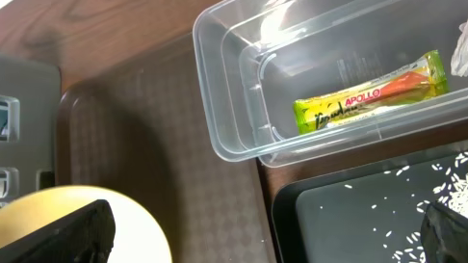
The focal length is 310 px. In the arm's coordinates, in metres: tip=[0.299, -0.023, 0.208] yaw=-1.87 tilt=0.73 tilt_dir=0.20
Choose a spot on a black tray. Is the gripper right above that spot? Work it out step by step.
Black tray: pixel (336, 255)
Where the gripper would land: (355, 194)
Gap right in the image ≈ -0.019 m
Gap up in the image ≈ -0.056 m
Image right, in the arm's axes = (cos(yaw), sin(yaw)) = (cos(-1.87), sin(-1.87)) = (-0.295, -0.956)
Image up, in the arm's axes = (-sin(yaw), cos(yaw)) = (0.956, -0.295)
Move = gap right × image right + gap up × image up = -0.019 × (-0.295, -0.956) + (-0.056) × (0.956, -0.295) = (-0.048, 0.035) m
Target = tip + move = (0.299, -0.023) + (-0.048, 0.035) = (0.251, 0.012) m
Length of the move = √((-0.048)² + 0.035²) = 0.059 m
Lined up (within 0.02 m)? 0.059 ≥ 0.02, so no
